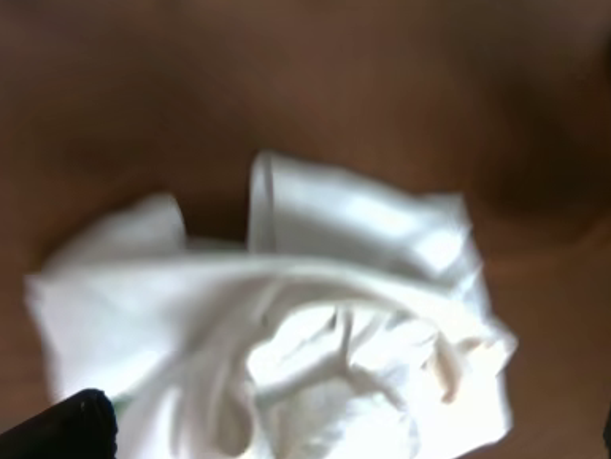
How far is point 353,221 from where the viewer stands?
32.3cm

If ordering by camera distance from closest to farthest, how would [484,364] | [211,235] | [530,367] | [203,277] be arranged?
1. [203,277]
2. [484,364]
3. [211,235]
4. [530,367]

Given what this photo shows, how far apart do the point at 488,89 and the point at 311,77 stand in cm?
15.2

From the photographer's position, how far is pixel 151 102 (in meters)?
0.321

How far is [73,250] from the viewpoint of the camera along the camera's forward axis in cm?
28.5

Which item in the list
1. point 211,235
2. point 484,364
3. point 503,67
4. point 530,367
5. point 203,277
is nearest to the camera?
point 203,277

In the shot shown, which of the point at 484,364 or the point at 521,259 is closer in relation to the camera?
the point at 484,364

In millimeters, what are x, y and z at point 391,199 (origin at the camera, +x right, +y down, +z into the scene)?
(57, -20, 341)

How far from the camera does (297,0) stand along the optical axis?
1.224 ft

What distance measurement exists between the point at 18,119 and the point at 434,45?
29.3 cm

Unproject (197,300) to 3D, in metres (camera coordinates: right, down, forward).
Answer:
(-0.051, 0.034, 0.250)

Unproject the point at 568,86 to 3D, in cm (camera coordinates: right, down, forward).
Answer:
(23.5, -12.8, 44.0)

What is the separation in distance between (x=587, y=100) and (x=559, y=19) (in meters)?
0.082

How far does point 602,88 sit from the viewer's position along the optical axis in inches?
17.85

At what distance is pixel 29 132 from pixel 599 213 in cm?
41.8

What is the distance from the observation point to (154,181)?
310mm

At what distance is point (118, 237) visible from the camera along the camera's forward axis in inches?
10.54

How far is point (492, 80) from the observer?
1.355 feet

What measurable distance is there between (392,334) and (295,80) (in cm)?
19.0

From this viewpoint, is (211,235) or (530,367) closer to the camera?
(211,235)

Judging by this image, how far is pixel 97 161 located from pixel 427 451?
0.794ft

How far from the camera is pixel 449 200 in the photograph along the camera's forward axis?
0.369 meters
